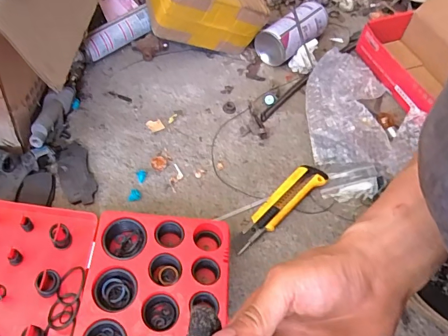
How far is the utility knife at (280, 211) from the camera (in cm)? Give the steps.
Edges: (232, 247), (320, 169)
Actual size across the view ~ 15.8 cm
Apparent size = sqrt((320 - 232)**2 + (247 - 169)**2) = 118 px
Focal length ~ 390 px
Distance from the camera = focal length * actual size / apparent size = 390 * 15.8 / 118 = 52.2 cm
